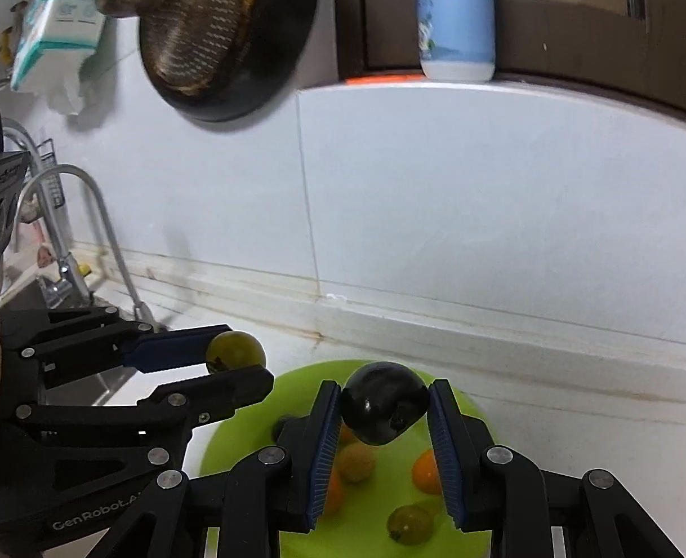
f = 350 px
Input: Please verify whether the lens is less than 19 cm from the surface at (137, 121).
Output: no
Input: Report the depth value at the surface at (97, 282). A rough figure will do.
Output: 57 cm
Input: Would you say the surface at (135, 251) or the surface at (293, 272) is farther from the camera?
Output: the surface at (135, 251)
Input: What's the length of the vector from the surface at (384, 182) to the surface at (137, 121)? A rough figure will do.
Output: 34 cm
Input: Measure the surface at (293, 272) to the surface at (135, 251), straight line. A rough figure will do.
Output: 33 cm
